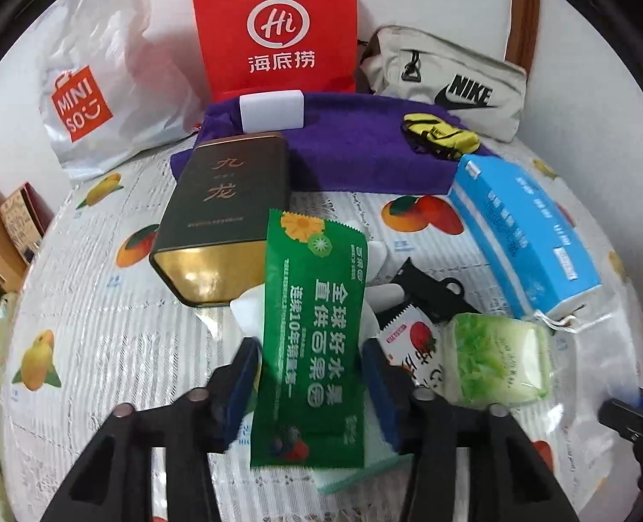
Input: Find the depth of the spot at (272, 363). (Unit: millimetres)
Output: 100 millimetres
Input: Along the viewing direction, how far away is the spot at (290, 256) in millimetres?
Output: 113 millimetres
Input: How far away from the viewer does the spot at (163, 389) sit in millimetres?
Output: 126 millimetres
